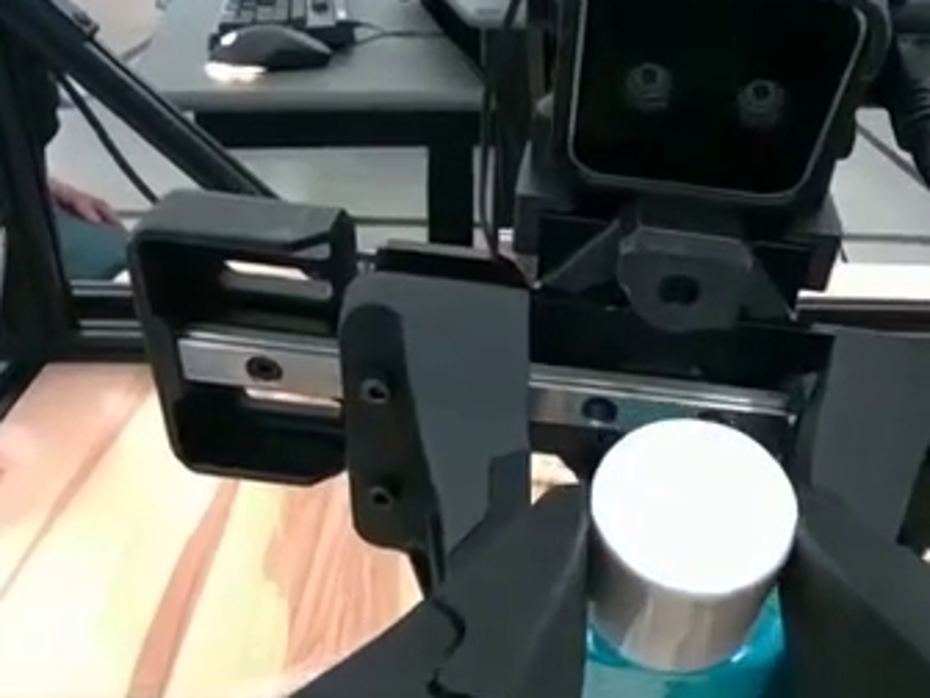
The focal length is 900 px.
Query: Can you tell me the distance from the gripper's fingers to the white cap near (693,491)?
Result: 14 millimeters
